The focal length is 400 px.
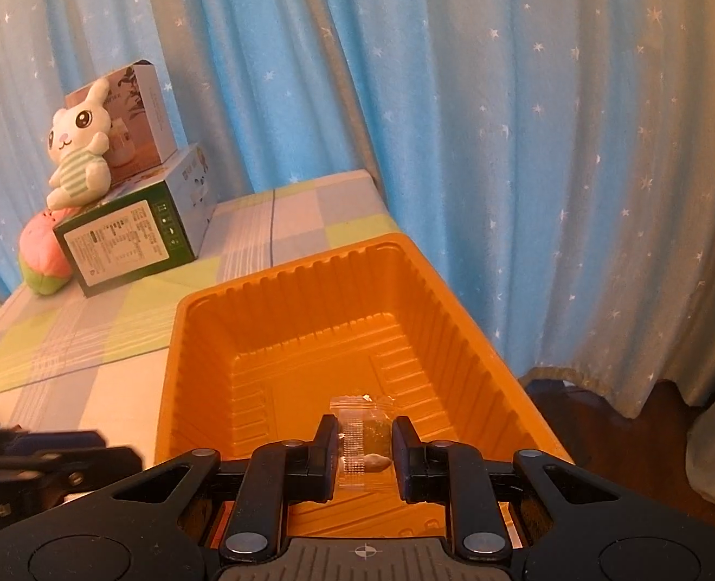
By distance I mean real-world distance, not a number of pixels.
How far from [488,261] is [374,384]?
609mm

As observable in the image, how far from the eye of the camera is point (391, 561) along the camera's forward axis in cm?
5.0

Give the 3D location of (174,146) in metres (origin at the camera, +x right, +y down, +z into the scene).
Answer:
(-0.334, -0.271, 0.665)

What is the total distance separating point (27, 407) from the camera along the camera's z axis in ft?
1.172

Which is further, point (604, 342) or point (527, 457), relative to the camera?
point (604, 342)

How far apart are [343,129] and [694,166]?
0.713m

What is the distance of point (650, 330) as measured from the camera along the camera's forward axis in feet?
2.721

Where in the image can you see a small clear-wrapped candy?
[364,434]

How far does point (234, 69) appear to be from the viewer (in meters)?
0.674

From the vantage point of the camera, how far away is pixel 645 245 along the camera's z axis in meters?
0.759

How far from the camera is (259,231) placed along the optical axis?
58.3cm

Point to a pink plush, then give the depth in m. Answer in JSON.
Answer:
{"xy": [44, 263], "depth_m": 0.515}

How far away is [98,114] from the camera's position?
469 mm

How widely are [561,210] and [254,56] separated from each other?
2.327ft

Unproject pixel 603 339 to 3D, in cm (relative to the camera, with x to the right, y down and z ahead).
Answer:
(66.8, 11.9, 95.8)

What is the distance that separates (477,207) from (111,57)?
85.4cm

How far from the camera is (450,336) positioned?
268 millimetres

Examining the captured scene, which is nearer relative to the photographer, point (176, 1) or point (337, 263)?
point (337, 263)

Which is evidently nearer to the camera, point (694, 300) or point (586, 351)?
point (694, 300)
